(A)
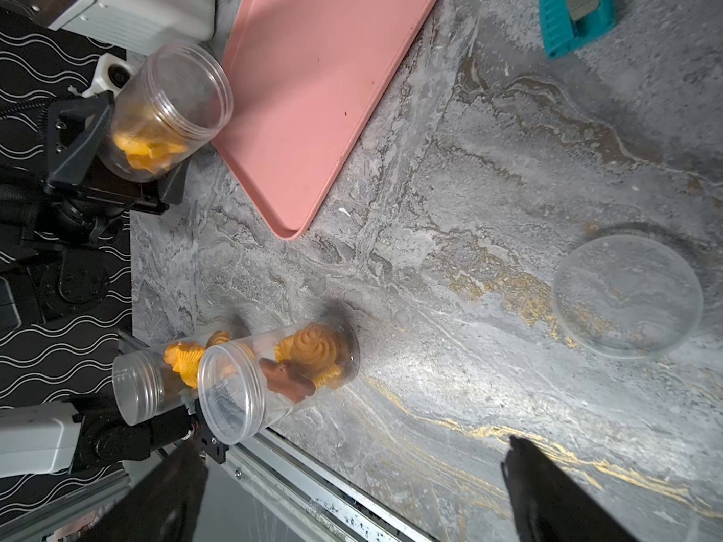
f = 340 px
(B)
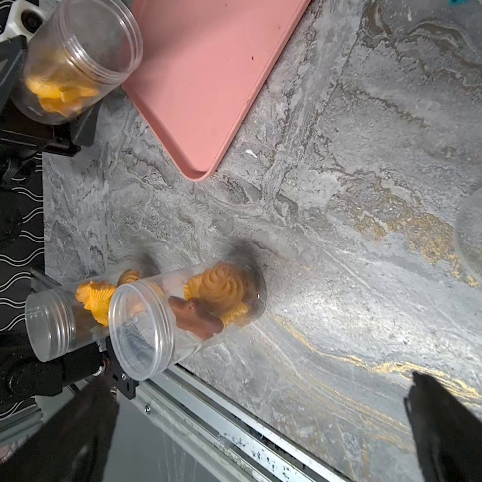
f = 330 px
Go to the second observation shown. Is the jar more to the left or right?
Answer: left
